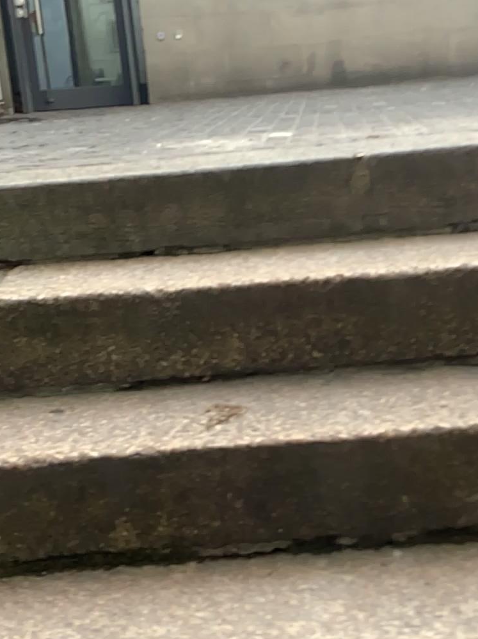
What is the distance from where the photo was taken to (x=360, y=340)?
5.59ft

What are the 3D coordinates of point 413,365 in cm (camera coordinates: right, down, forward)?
(30, 8, 172)

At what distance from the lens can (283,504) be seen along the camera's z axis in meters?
1.46

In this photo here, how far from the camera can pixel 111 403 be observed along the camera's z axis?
1.66 meters

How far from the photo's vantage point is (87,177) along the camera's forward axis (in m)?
1.97

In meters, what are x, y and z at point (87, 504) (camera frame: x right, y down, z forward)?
(-0.22, 0.26, 1.47)

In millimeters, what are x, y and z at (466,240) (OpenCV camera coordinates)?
(412, -144, 1824)

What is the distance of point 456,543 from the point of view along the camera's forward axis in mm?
1454

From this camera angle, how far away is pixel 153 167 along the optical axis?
1.99m

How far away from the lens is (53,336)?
1.73 m

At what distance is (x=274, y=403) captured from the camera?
1.59 meters

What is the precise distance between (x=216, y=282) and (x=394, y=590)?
2.02 feet

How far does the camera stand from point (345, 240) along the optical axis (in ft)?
6.36
